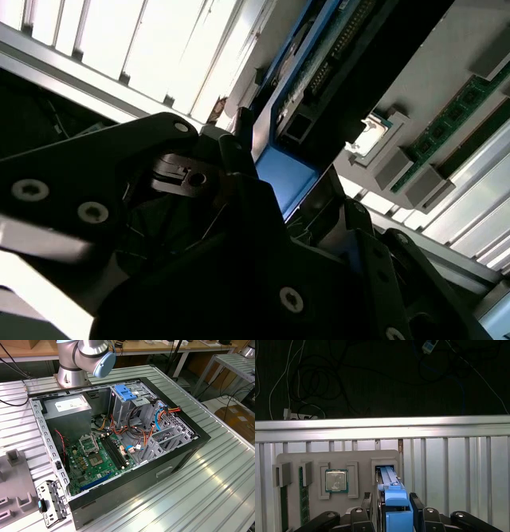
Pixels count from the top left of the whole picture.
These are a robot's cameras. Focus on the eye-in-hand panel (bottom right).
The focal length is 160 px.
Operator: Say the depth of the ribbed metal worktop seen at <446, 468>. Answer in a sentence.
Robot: The ribbed metal worktop seen at <446, 468> lies at roughly 278 mm from the camera.
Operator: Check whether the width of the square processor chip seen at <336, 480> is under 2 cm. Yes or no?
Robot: No.
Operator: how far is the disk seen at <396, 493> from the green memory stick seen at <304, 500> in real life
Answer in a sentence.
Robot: The distance of the green memory stick seen at <304, 500> from the disk seen at <396, 493> is about 186 mm.
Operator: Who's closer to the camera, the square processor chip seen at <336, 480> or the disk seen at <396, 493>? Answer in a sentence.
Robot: Depth-wise, of the square processor chip seen at <336, 480> and the disk seen at <396, 493>, the nearer is the disk.
